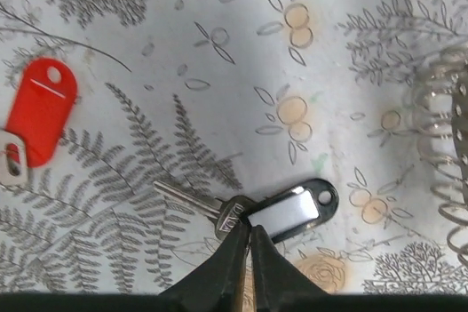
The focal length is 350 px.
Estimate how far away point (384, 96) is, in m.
0.145
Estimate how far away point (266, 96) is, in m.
0.145
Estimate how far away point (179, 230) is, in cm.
16.3
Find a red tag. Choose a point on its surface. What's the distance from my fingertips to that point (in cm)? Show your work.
Where the fingertips would meet: at (246, 230), depth ~ 14.9 cm
Red tag: at (46, 93), depth ~ 14.1 cm
Forward = object depth - fingertip depth = 14.1 - 14.9 = -0.8 cm
Right of the fingertips ~ -8.2 cm
Down from the fingertips ~ -5.7 cm
Total distance = sqrt(forward**2 + right**2 + down**2) = sqrt((-0.8)**2 + (-8.2)**2 + (-5.7)**2) = 10.0 cm
